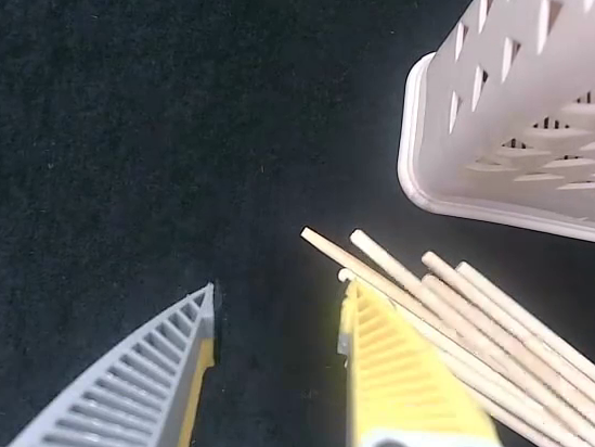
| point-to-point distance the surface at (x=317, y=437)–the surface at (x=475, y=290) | 7.8 cm |
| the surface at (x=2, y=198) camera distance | 18.1 cm |
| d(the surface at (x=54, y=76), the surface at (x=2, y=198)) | 5.2 cm |
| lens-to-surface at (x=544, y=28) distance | 12.1 cm |
